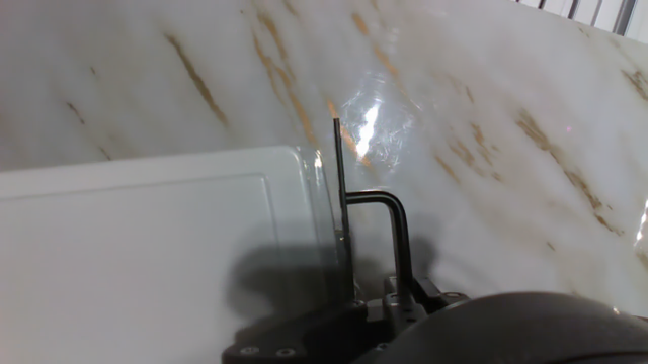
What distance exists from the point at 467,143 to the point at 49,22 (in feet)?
1.173

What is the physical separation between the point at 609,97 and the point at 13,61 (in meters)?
0.491

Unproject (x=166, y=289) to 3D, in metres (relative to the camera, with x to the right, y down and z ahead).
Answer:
(-0.062, 0.040, 0.175)

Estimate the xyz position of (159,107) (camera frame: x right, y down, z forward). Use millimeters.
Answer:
(-140, -63, 377)

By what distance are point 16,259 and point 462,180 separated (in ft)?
1.006

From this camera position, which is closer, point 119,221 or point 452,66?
point 119,221

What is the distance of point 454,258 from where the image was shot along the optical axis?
37.6cm

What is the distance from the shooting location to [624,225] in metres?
0.377

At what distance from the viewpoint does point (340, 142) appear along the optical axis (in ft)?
1.232

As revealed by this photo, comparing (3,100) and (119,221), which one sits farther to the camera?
(3,100)

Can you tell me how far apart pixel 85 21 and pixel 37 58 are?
0.049 meters

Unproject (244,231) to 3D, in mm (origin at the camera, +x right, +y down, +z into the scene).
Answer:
(-33, 18, 178)

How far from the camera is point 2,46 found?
1.234ft

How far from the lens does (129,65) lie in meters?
0.377

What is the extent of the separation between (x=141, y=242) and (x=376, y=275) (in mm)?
228

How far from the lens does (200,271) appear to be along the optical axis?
0.176 metres

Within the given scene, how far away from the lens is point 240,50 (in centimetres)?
37.8

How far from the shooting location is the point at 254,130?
377 millimetres

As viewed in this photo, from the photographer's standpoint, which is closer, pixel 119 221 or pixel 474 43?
pixel 119 221

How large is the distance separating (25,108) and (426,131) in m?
0.329

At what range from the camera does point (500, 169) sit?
1.239 ft
